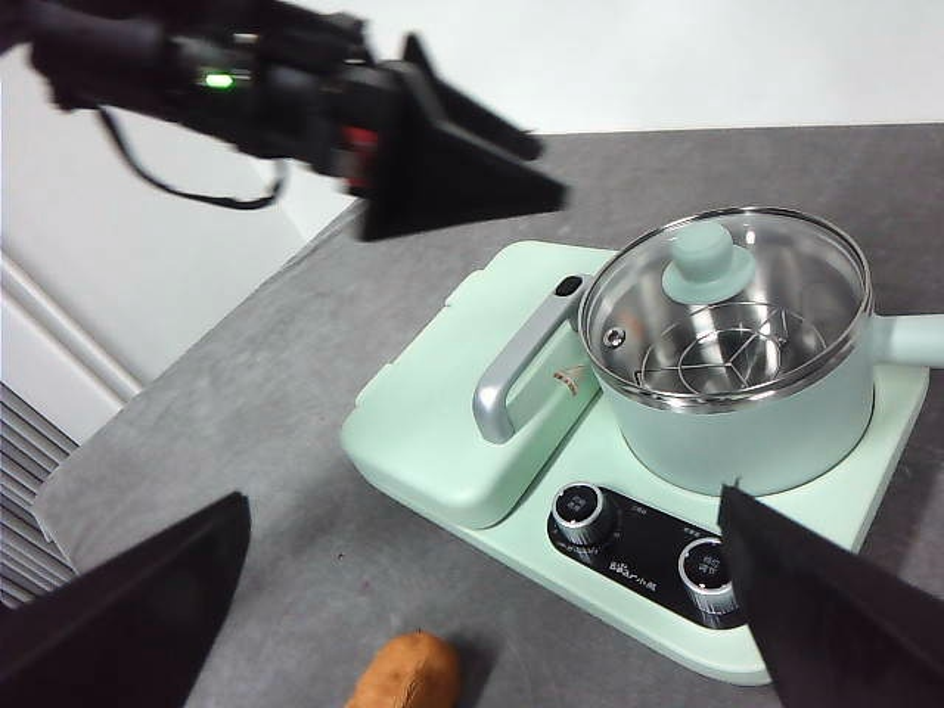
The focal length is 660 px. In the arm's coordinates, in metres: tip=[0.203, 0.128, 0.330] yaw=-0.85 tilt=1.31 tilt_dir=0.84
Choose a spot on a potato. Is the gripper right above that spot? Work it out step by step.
Potato: at (415, 670)
Where the gripper would land: below the image
Gap right in the image ~ -0.157 m
Gap up in the image ~ 0.122 m
Image right, in the arm's axes = (cos(yaw), sin(yaw)) = (cos(-0.85), sin(-0.85)) = (0.660, -0.751)
Image up, in the arm's axes = (-sin(yaw), cos(yaw)) = (0.751, 0.660)
Move = gap right * image right + gap up * image up = -0.157 * (0.660, -0.751) + 0.122 * (0.751, 0.660) = (-0.012, 0.198) m
Target = tip + move = (0.203, 0.128) + (-0.012, 0.198) = (0.191, 0.326) m
Distance to move = sqrt((-0.012)**2 + 0.198**2) = 0.198 m
Lined up (within 0.02 m)? 0.198 >= 0.02, so no
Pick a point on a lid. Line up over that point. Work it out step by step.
Lid: at (729, 309)
Where the gripper would land: below the image
Gap right in the image ~ 0.081 m
Gap up in the image ~ 0.231 m
Image right, in the arm's axes = (cos(yaw), sin(yaw)) = (cos(-0.85), sin(-0.85)) = (0.660, -0.751)
Image up, in the arm's axes = (-sin(yaw), cos(yaw)) = (0.751, 0.660)
Move = gap right * image right + gap up * image up = 0.081 * (0.660, -0.751) + 0.231 * (0.751, 0.660) = (0.227, 0.092) m
Target = tip + move = (0.203, 0.128) + (0.227, 0.092) = (0.430, 0.220) m
Distance to move = sqrt(0.227**2 + 0.092**2) = 0.245 m
Lined up already (within 0.02 m)? 0.245 >= 0.02, so no
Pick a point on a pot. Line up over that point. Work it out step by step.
Pot: at (735, 338)
Where the gripper would land: below the image
Gap right in the image ~ 0.079 m
Gap up in the image ~ 0.223 m
Image right, in the arm's axes = (cos(yaw), sin(yaw)) = (cos(-0.85), sin(-0.85)) = (0.660, -0.751)
Image up, in the arm's axes = (-sin(yaw), cos(yaw)) = (0.751, 0.660)
Move = gap right * image right + gap up * image up = 0.079 * (0.660, -0.751) + 0.223 * (0.751, 0.660) = (0.220, 0.088) m
Target = tip + move = (0.203, 0.128) + (0.220, 0.088) = (0.423, 0.216) m
Distance to move = sqrt(0.220**2 + 0.088**2) = 0.237 m
Lined up already (within 0.02 m)? 0.237 >= 0.02, so no
